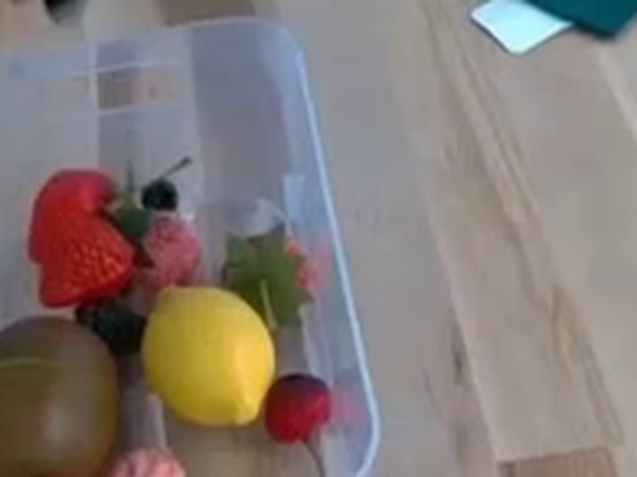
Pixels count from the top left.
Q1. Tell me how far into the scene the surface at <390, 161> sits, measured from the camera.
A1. 18.1 inches.

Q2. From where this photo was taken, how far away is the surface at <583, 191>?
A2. 17.5 inches.

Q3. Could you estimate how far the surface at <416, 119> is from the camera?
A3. 18.7 inches.

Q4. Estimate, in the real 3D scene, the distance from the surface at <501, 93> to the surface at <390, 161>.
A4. 2.6 inches.

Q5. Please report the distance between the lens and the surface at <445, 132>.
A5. 18.5 inches.

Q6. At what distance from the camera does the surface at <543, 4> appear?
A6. 20.8 inches.

